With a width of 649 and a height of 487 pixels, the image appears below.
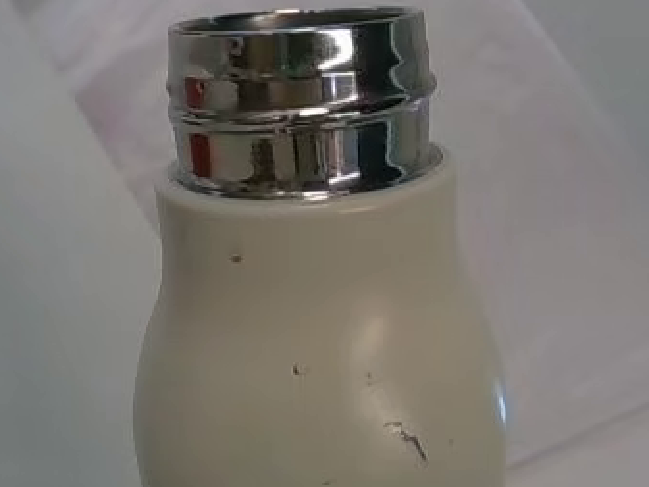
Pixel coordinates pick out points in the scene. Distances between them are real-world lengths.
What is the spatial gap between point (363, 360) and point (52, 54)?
591 millimetres

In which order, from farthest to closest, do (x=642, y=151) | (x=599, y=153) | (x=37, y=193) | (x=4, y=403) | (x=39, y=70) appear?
1. (x=642, y=151)
2. (x=39, y=70)
3. (x=599, y=153)
4. (x=37, y=193)
5. (x=4, y=403)

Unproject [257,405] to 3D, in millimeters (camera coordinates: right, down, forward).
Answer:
(-11, 25, 117)

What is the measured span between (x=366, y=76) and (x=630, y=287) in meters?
0.451

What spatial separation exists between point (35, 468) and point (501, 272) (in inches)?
13.51

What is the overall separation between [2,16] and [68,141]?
4.81 inches

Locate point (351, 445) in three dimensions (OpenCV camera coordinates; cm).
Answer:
(0.4, 3.2, 11.7)

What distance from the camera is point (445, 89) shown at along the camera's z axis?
547 mm

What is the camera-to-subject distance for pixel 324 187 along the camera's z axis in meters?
0.111

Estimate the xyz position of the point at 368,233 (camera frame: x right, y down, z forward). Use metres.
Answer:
(0.006, -0.001, 0.113)

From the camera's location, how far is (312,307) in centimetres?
11.4

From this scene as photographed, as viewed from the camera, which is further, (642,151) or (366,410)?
(642,151)

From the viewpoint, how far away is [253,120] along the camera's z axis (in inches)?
4.30

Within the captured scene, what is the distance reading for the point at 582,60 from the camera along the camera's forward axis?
692 millimetres

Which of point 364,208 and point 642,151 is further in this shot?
point 642,151

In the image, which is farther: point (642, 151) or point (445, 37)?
point (642, 151)

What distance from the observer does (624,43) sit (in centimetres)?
67.0

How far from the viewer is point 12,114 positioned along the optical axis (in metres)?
0.483

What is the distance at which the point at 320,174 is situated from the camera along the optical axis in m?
0.110

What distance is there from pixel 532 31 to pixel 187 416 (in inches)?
18.81

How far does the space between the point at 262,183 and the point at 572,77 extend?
467 mm

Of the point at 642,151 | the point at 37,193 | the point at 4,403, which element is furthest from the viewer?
the point at 642,151

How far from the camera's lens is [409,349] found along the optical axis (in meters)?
0.119
